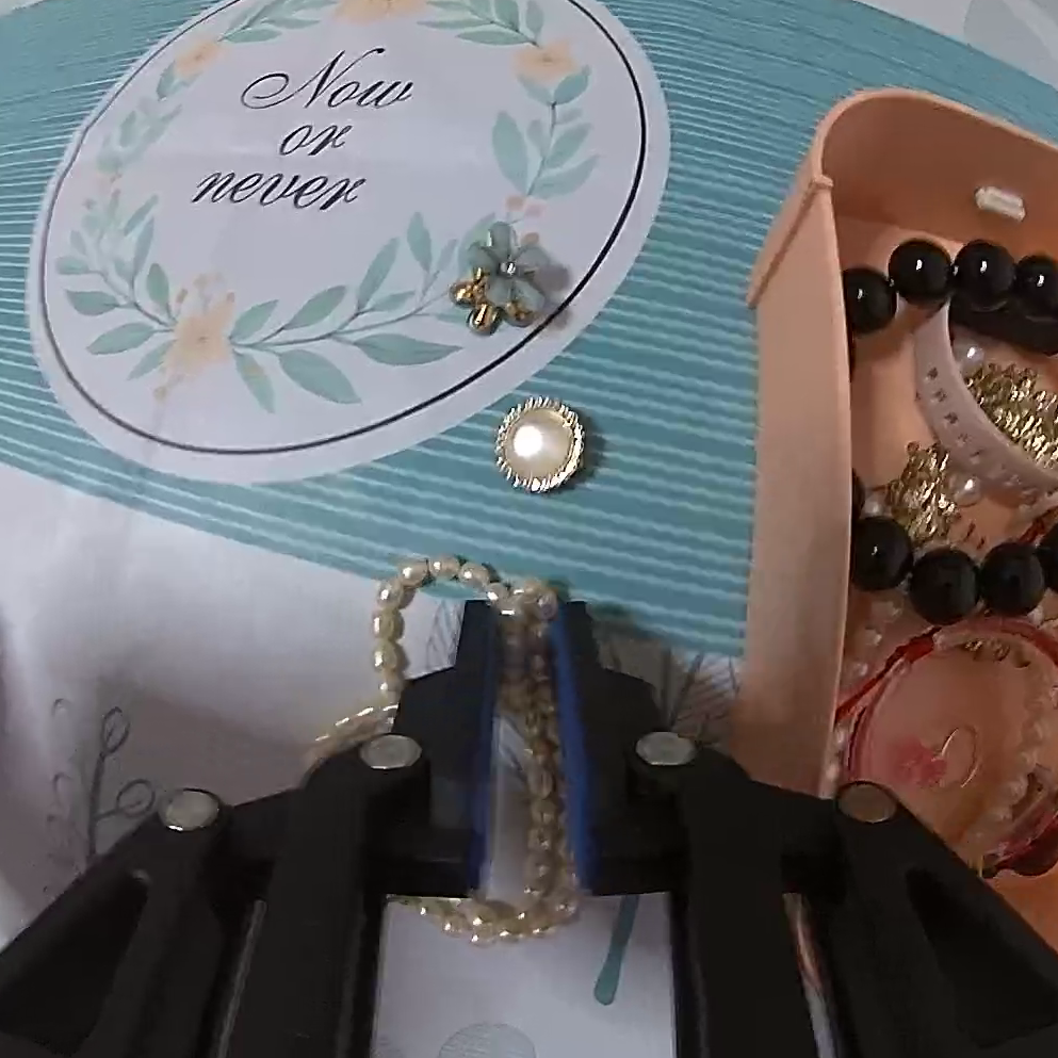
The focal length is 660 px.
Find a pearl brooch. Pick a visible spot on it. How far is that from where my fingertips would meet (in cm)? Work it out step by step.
Where the fingertips would meet: pixel (523, 649), depth ~ 12.9 cm
Pearl brooch: pixel (541, 446), depth ~ 13.5 cm
Ahead = object depth - fingertip depth = 13.5 - 12.9 = 0.6 cm
Right of the fingertips ~ 0.4 cm
Down from the fingertips ~ -4.1 cm
Straight-line distance = sqrt(ahead**2 + right**2 + down**2) = sqrt(0.6**2 + 0.4**2 + (-4.1)**2) = 4.2 cm
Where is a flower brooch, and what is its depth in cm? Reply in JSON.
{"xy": [504, 287], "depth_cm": 14.7}
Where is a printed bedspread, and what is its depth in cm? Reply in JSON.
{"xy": [65, 588], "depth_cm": 13.9}
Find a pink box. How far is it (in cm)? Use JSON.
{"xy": [795, 482], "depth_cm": 10.9}
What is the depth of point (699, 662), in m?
0.128
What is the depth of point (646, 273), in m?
0.149
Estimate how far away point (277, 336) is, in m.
0.150
